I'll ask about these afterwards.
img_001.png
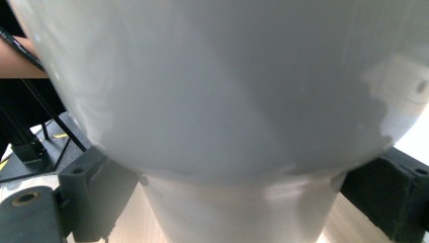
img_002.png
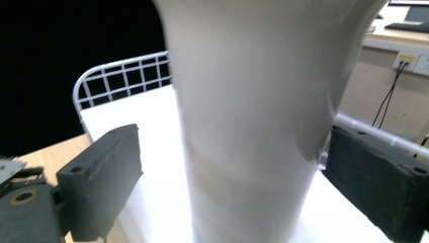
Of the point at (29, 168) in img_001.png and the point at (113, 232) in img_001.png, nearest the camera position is the point at (113, 232) in img_001.png.
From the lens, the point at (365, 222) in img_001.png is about 17.3 centimeters away.
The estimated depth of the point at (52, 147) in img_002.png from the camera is 54.9 centimeters.
